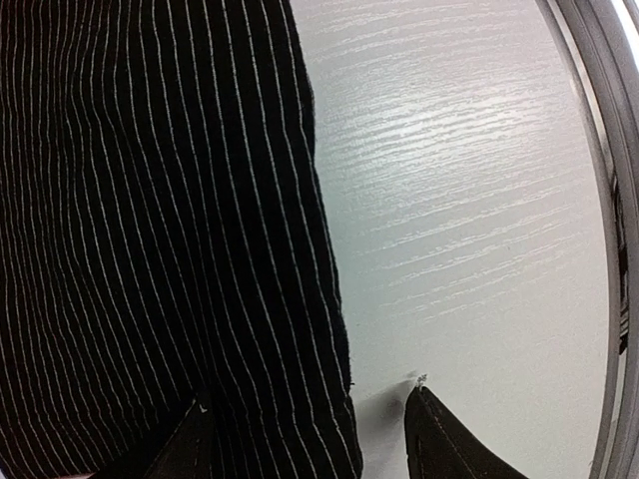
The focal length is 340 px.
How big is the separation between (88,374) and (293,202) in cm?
9.8

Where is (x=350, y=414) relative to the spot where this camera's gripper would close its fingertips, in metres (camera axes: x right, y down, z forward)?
(0.013, 0.006, 0.006)

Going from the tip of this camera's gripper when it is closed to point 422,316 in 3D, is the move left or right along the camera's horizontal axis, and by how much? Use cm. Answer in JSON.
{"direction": "right", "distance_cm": 3.4}

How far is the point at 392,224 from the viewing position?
0.311ft

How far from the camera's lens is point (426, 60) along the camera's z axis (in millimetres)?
90

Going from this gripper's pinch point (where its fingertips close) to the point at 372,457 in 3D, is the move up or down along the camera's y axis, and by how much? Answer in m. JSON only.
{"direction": "down", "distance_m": 0.027}

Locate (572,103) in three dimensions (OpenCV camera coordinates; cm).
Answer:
(9.1, -4.5, 8.8)

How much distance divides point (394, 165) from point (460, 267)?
36 mm

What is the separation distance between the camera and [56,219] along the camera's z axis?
0.314ft

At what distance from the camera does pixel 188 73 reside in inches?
3.58

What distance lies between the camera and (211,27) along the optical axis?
9.0 centimetres

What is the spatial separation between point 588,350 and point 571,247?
0.143ft

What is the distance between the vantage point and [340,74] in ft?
0.302

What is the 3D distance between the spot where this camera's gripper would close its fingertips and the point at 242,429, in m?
0.025

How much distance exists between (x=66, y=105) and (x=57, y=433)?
0.133 m

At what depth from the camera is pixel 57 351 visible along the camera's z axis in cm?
9.9

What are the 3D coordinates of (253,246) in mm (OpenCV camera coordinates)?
(-16, 4, 93)

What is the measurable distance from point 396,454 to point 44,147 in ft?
0.551

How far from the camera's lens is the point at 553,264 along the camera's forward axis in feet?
0.305

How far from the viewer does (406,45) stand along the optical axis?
3.55 inches

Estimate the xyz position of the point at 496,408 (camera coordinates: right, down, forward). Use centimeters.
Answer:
(6.7, 6.2, 9.8)

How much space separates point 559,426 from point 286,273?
12.8cm
